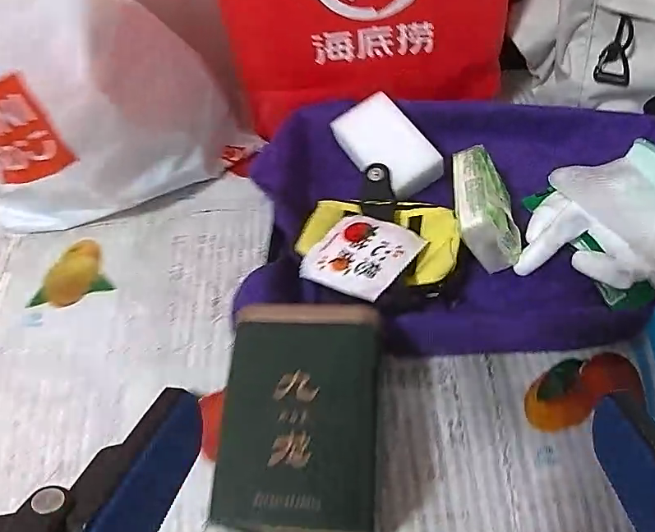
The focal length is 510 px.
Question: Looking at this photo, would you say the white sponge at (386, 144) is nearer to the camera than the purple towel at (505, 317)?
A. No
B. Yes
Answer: A

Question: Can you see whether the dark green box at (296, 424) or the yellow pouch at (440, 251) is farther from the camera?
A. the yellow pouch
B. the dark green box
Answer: A

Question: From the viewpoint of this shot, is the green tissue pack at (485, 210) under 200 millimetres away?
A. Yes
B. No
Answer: B

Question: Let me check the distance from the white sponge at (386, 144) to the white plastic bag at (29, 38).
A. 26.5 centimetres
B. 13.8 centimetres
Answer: A

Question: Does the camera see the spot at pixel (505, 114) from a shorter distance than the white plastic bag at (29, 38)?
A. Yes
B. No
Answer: B

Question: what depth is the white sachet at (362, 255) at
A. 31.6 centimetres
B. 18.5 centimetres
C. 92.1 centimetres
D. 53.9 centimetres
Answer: A

